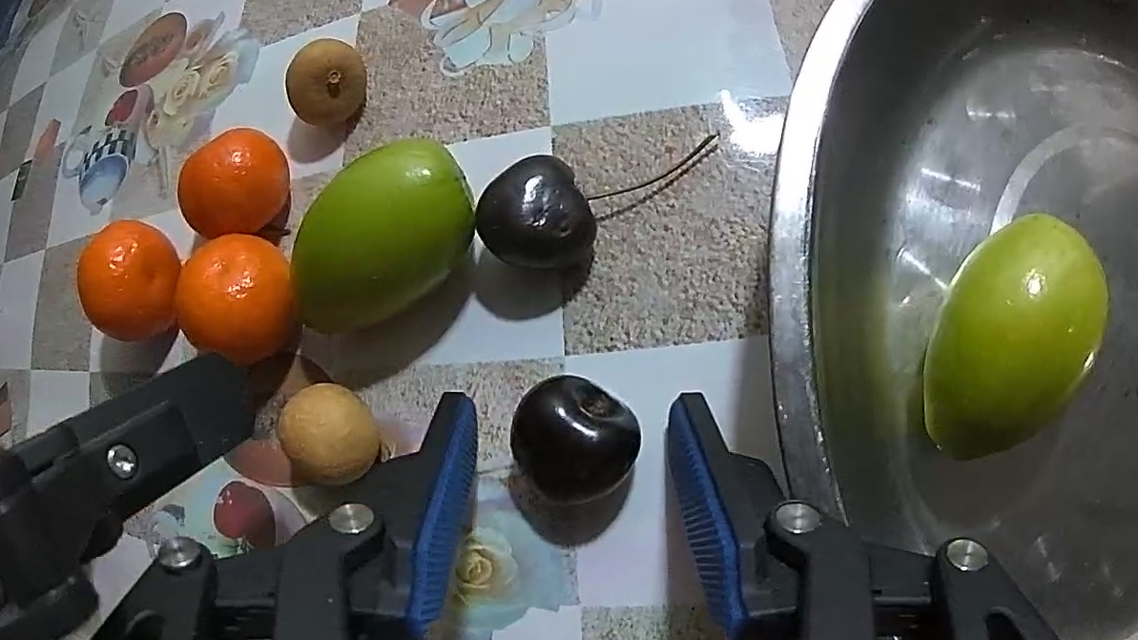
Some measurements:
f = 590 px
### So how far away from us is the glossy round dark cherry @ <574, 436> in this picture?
I'd estimate 113mm.

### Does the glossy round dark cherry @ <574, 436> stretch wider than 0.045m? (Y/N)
N

